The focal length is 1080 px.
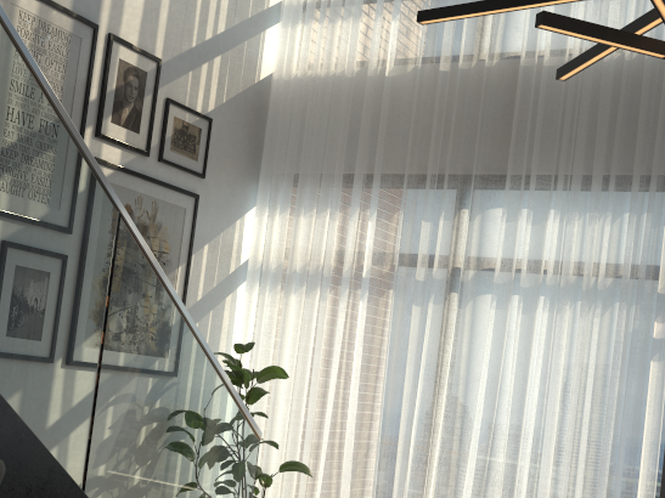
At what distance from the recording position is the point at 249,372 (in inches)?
226

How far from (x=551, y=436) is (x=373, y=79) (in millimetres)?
2120

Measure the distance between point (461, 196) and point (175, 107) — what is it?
1.56 m

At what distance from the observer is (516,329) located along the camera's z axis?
5364 millimetres

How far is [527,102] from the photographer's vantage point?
18.2ft

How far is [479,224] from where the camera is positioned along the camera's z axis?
566 centimetres

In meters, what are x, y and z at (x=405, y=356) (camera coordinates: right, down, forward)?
(0.38, 0.57, 5.73)

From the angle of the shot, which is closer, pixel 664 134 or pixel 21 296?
pixel 21 296

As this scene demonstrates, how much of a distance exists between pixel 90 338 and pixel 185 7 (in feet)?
9.07

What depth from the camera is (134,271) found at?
3.54 metres

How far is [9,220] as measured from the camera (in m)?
3.03

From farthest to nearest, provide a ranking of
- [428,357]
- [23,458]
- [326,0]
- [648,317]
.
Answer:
[326,0]
[428,357]
[648,317]
[23,458]

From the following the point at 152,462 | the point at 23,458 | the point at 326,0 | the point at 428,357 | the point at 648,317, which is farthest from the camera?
the point at 326,0

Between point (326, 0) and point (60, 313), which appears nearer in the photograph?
point (60, 313)

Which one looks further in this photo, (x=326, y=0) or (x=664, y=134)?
(x=326, y=0)

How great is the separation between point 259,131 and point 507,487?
98.2 inches

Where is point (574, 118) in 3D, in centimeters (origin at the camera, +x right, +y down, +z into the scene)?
(118, -63, 544)

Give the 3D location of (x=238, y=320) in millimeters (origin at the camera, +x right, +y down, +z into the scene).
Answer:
(-544, 413, 6233)

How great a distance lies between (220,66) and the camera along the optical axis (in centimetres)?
596

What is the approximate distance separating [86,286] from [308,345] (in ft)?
8.73

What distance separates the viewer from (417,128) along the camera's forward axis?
5.79 m

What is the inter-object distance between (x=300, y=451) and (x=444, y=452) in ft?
2.88

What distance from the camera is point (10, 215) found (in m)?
3.03
